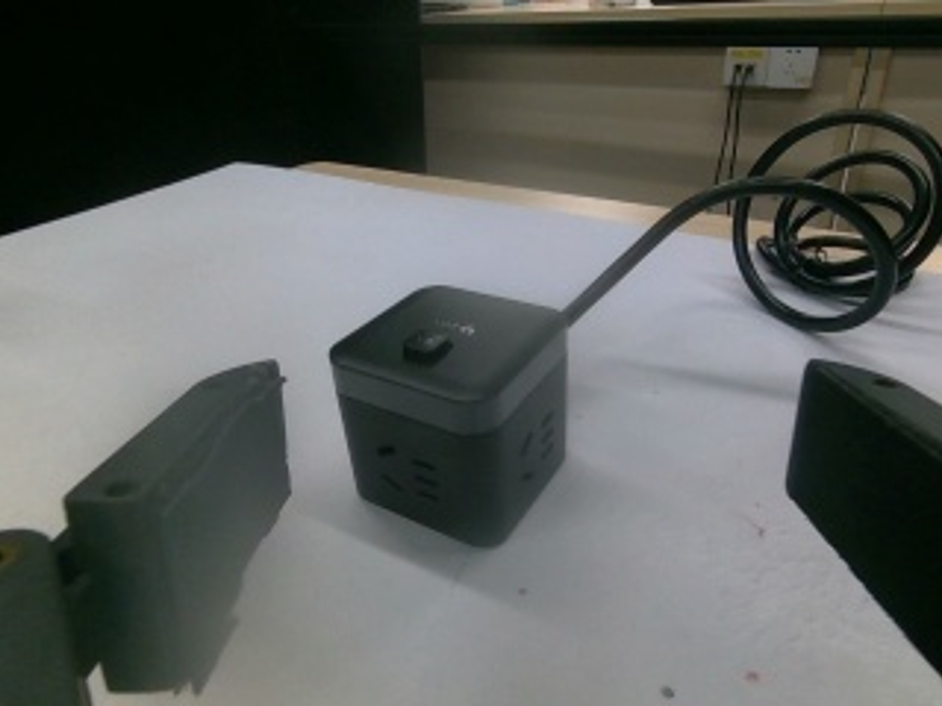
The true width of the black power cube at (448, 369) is 7.3cm.
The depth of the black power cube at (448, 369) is 18.1cm.
